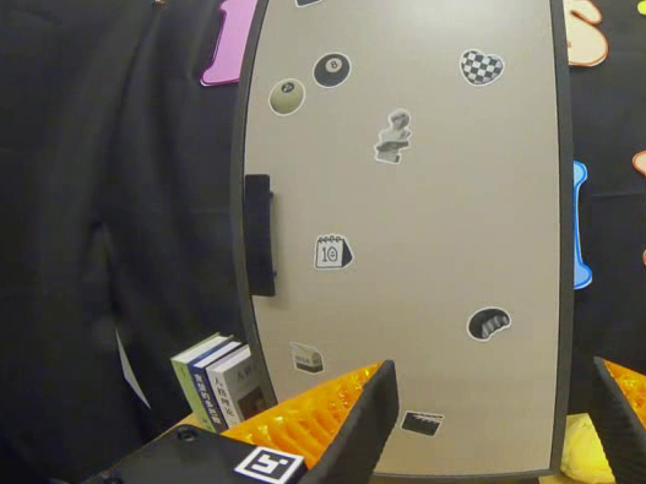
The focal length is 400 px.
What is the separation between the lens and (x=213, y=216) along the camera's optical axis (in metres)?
1.056

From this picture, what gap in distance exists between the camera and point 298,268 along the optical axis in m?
0.467

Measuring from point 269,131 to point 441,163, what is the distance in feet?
0.684

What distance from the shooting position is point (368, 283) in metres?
0.443

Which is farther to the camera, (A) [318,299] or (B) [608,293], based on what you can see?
(B) [608,293]

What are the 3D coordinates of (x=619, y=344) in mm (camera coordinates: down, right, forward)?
(328, 709, 781)

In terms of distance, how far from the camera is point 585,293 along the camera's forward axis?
81.5 cm

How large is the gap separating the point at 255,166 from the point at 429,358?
32.3 centimetres

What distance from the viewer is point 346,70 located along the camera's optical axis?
0.419 m

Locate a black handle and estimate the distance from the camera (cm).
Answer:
[259,234], 44.1 cm

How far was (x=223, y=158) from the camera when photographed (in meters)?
1.040

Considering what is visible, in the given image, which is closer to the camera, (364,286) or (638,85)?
(364,286)

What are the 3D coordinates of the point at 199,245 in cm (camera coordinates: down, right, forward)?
(1.7, -35.0, 107.9)

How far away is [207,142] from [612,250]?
110.0 centimetres

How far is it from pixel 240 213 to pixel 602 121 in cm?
84.5

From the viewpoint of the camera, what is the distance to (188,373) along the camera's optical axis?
65.5 centimetres

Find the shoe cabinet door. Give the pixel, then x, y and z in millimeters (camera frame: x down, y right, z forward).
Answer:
(402, 206), at (-43, 83, 415)

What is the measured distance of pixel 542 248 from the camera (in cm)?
36.7
